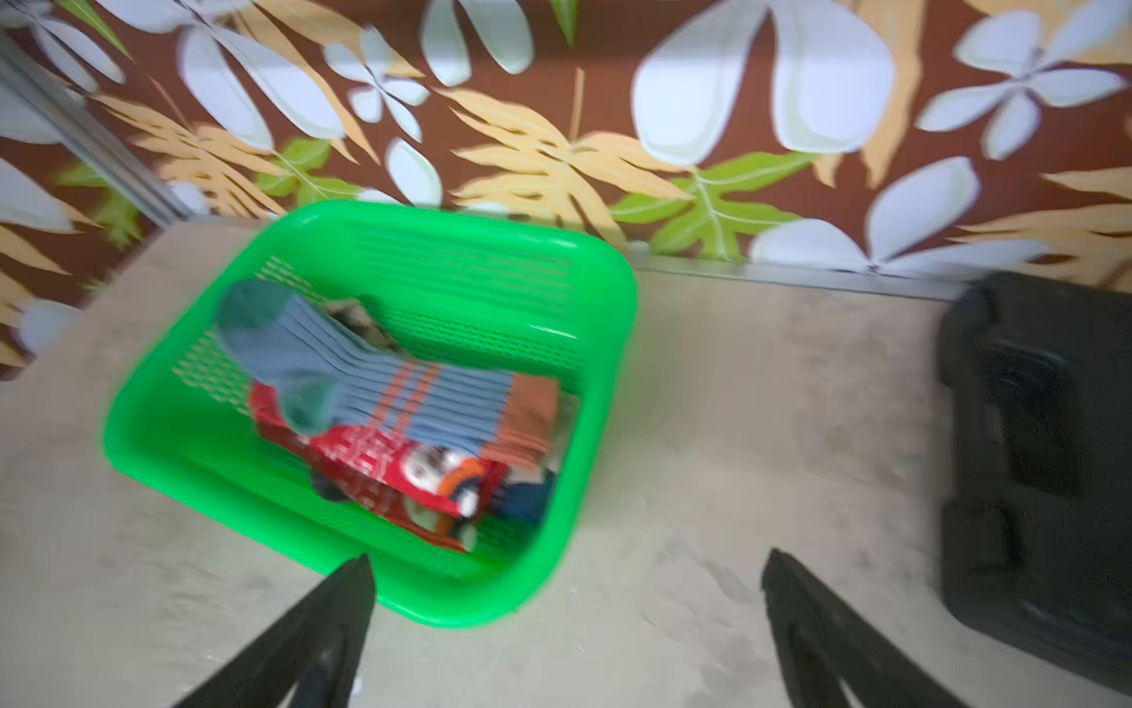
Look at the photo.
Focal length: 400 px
### how wide the green basket at (493, 293) is?
The green basket at (493, 293): about 26.3 cm.

### the depth at the green basket at (493, 293)?
About 39.6 cm.

